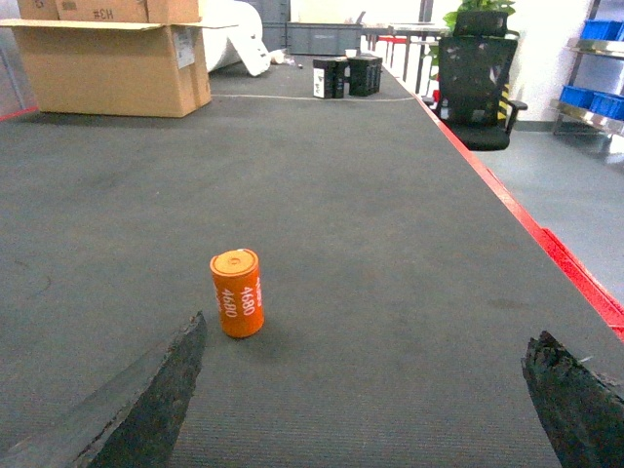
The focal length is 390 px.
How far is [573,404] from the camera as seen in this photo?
0.083 m

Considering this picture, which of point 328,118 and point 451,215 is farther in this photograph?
point 328,118

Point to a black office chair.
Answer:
(479, 88)

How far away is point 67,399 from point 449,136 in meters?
1.014

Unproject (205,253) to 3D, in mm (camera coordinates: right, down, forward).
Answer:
(-156, 14, 536)

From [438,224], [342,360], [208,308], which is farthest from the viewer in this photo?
[438,224]

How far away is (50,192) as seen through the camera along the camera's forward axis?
70.0cm

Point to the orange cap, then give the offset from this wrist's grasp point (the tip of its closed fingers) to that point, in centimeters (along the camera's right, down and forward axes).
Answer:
(238,292), offset (-8.4, 2.4, 26.4)

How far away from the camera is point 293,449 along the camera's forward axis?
30.5 centimetres

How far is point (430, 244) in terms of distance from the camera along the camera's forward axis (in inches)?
22.41

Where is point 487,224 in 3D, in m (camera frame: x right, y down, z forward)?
(0.269, -0.029, 0.627)

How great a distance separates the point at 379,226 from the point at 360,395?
12.61 inches

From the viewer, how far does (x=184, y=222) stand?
2.002 ft

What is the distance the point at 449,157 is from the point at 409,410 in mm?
715

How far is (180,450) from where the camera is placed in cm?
30.4

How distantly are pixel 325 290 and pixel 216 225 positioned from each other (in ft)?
0.753

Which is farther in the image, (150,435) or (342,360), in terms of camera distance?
(342,360)

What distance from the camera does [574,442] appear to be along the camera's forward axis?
8.4 centimetres

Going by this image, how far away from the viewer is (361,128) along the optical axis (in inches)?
43.99
